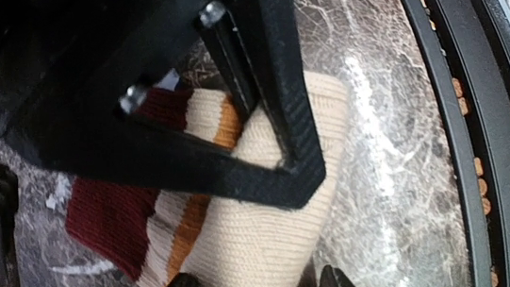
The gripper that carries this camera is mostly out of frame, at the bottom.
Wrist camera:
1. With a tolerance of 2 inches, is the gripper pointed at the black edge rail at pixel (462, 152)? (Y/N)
N
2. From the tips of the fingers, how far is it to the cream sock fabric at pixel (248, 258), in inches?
approx. 0.5 inches
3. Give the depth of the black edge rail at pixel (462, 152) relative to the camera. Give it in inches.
approx. 4.5 inches
